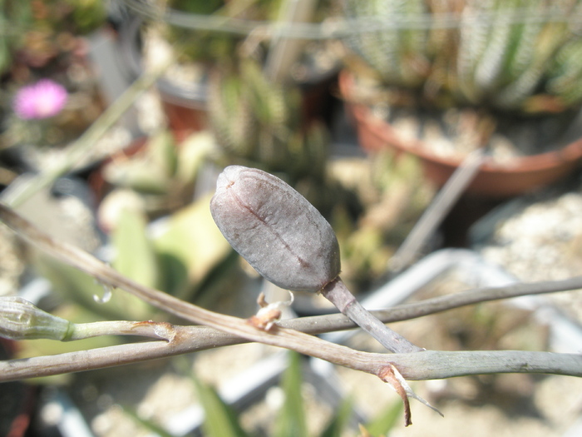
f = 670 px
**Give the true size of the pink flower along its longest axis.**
About 3.5 cm.

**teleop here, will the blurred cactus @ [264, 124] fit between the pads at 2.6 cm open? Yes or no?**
No.

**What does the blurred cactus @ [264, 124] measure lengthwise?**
About 7.1 cm.

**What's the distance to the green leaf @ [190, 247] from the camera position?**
About 31.1 cm.

